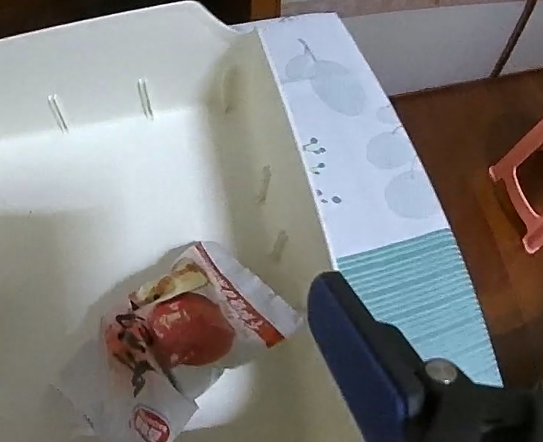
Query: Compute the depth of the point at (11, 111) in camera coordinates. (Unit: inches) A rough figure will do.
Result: 10
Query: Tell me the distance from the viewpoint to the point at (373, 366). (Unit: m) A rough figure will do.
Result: 0.09
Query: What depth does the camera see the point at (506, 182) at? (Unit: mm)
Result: 1042
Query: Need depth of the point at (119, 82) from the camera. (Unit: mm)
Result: 260
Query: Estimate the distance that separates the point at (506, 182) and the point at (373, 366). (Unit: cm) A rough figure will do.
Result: 112
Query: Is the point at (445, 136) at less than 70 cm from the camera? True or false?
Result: false
